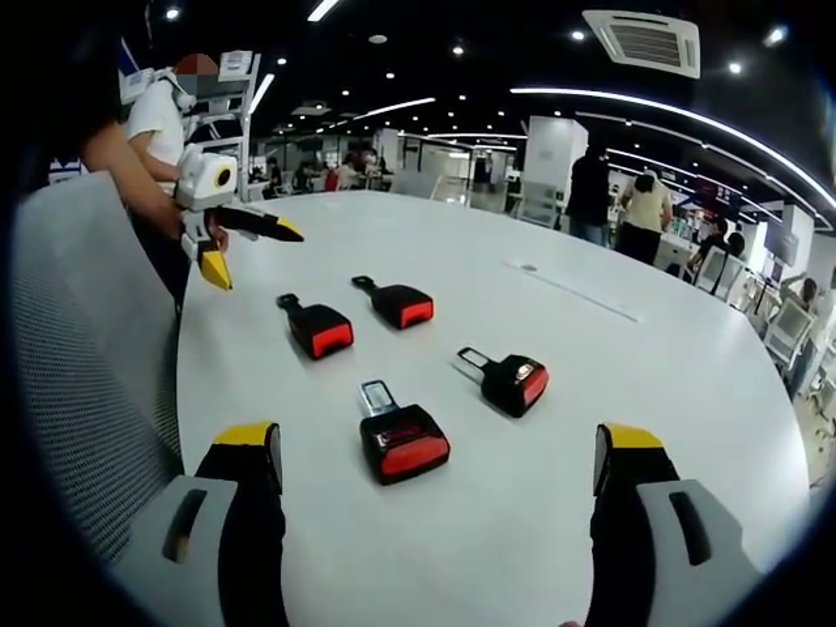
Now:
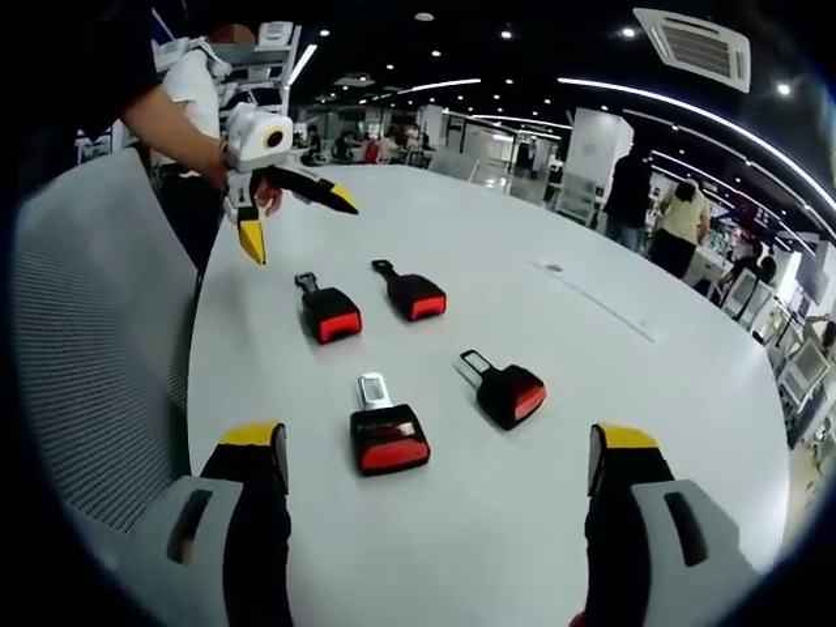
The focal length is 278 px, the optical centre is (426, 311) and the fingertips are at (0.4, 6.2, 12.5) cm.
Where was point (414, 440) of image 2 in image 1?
[432, 437]
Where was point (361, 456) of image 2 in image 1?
[379, 462]
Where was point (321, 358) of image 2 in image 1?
[317, 373]
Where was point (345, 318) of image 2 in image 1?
[336, 330]
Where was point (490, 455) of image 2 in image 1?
[507, 443]
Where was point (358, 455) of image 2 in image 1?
[375, 461]
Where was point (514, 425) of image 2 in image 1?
[523, 411]
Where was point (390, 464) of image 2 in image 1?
[410, 466]
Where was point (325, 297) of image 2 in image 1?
[312, 313]
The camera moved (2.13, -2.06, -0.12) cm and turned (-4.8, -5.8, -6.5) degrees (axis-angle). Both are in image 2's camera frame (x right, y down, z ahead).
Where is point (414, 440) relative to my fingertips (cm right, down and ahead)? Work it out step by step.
Same point in image 1: (432, 437)
Lens distortion: small
Corrected for the turn = (432, 437) rotated by (4.8, 5.8, 6.5) degrees = (447, 412)
Parallax in x = 447 - 414 = 33 px
Pixels from centre = 447 - 426 = 21 px
Depth = (focal length * move right - pixels from centre * move ahead) / parallax = (278 * 2.13 - 21 * (-0.12)) / 33 = (592.14 - (-2.52)) / 33 = 594.66 / 33 = 18.0 cm
Right of the camera ≈ -0.8 cm
Down from the camera ≈ 9.1 cm
Offset = (right, down, depth) - fingertips = (-0.8, 9.1, 18.0) - (0.4, 6.2, 12.5) = (-1.2, 2.9, 5.5) cm
Would the fingertips close on that exact spot? no
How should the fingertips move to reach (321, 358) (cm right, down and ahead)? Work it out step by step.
Same point in image 1: (317, 373)
Lens distortion: too large to triangulate
Depth ≈ 26.5 cm
Right of the camera ≈ -10.6 cm
Down from the camera ≈ 4.8 cm
Offset = (right, down, depth) - fingertips = (-10.6, 4.8, 26.5) - (0.4, 6.2, 12.5) = (-11.0, -1.4, 14.0) cm
Would the fingertips close on that exact spot? no
